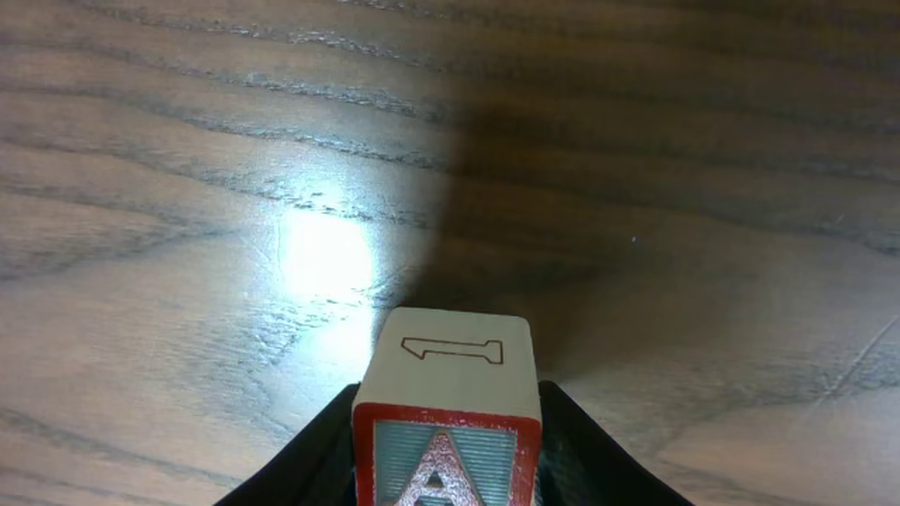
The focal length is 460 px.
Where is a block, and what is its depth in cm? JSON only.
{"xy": [447, 401], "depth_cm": 7.5}
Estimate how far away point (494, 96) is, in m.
0.080
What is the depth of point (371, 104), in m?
0.083
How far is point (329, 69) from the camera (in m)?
0.081
